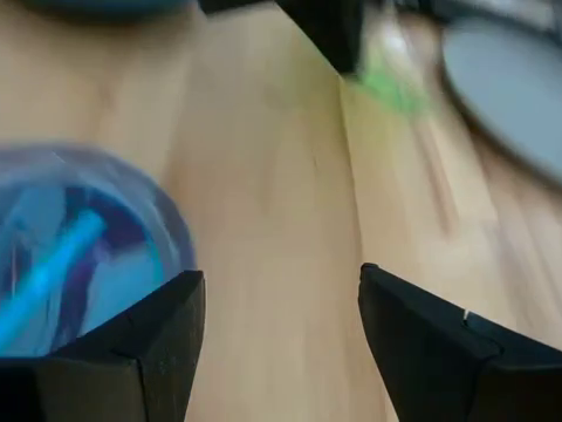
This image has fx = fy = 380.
- How far does the camera sit from the spot at pixel 475,20 (m)?
- around 0.515 metres
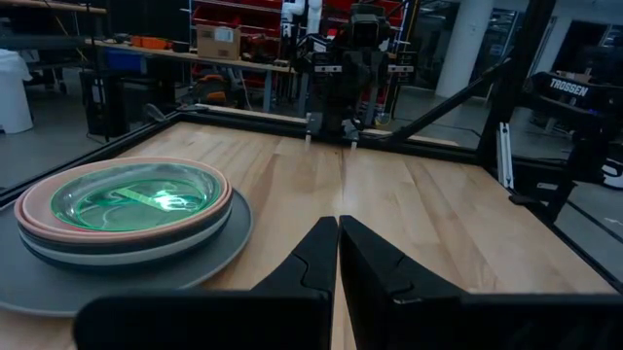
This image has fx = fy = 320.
- How far does the camera sit from the spot at pixel 377,251 (m)?
- around 0.077 metres
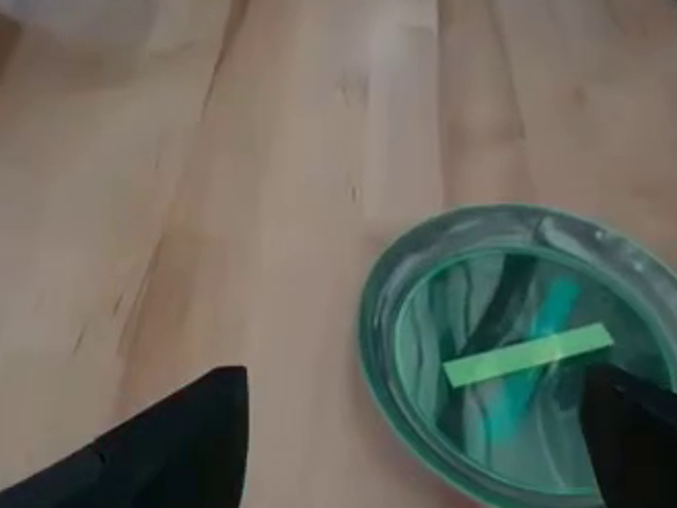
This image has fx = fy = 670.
- How far does the camera sit from the spot at pixel 663,204 (m)?
- around 0.373 metres
